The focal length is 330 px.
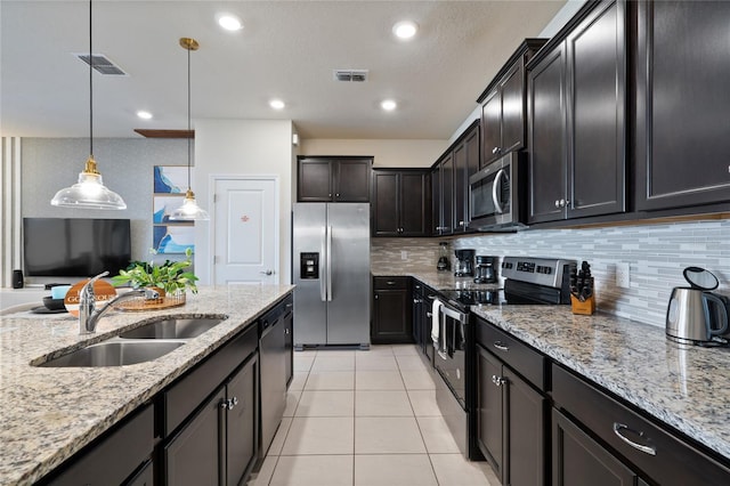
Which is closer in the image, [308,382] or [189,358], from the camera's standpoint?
[189,358]

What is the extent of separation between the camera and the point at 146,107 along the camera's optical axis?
3727mm

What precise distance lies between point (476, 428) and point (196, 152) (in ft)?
13.3

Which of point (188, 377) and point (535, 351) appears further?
point (535, 351)

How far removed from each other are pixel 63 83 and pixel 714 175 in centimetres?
468

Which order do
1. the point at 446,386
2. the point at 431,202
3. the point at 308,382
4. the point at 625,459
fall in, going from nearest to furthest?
the point at 625,459, the point at 446,386, the point at 308,382, the point at 431,202

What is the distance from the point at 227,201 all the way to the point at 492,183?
3119mm

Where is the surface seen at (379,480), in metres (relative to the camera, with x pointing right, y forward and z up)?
(0.08, 1.77, -1.29)

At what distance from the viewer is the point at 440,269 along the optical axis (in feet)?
15.1

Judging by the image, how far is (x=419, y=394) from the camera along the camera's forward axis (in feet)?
9.22

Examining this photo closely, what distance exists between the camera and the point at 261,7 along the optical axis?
213 centimetres

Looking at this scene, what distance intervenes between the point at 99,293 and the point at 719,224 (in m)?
2.69

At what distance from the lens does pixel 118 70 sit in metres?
2.91

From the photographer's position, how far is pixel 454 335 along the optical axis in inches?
83.4

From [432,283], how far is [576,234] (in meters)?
1.35

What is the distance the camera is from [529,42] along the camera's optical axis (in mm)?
1899

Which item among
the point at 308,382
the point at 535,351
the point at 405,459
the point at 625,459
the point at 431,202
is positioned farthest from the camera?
the point at 431,202

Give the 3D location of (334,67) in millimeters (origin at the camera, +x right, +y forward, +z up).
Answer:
(-263, 2840, 1526)

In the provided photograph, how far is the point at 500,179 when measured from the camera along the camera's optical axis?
6.86 feet

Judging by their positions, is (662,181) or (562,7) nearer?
(662,181)

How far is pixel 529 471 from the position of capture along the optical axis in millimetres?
1290

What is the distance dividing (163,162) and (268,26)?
3455 mm

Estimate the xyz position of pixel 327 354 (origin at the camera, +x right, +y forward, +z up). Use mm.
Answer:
(-443, 3893, -1329)
